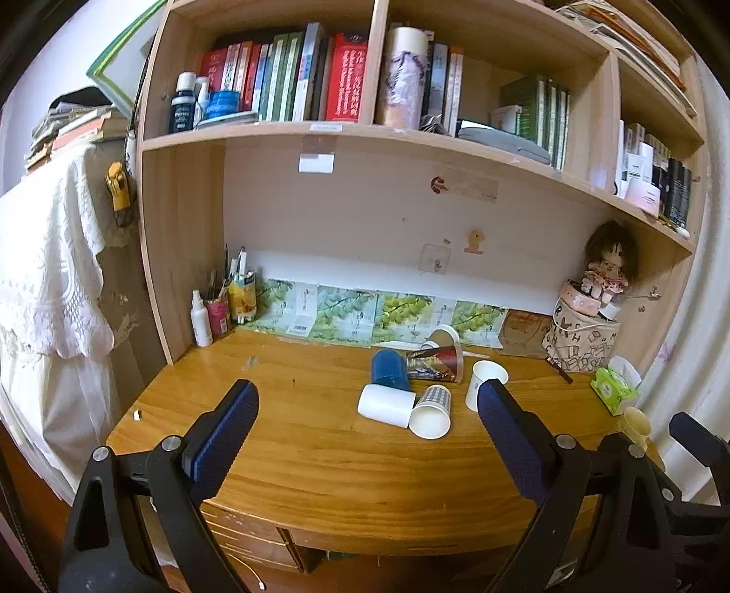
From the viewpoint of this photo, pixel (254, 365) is 55.7 centimeters away.
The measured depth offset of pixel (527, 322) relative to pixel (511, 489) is 39.6 centimeters.
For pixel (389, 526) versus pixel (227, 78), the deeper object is pixel (227, 78).
